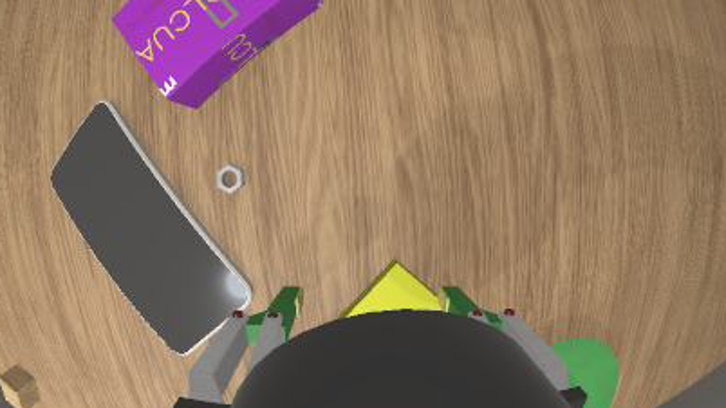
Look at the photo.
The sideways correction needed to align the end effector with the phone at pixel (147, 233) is 12.3 centimeters left.
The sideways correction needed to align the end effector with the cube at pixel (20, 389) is 31.5 centimeters left.
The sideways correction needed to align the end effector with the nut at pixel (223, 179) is 7.6 centimeters left.
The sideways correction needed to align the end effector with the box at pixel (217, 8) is 6.9 centimeters left.
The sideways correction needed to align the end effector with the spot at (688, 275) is 28.6 centimeters right.
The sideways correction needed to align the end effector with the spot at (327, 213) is 2.2 centimeters left.
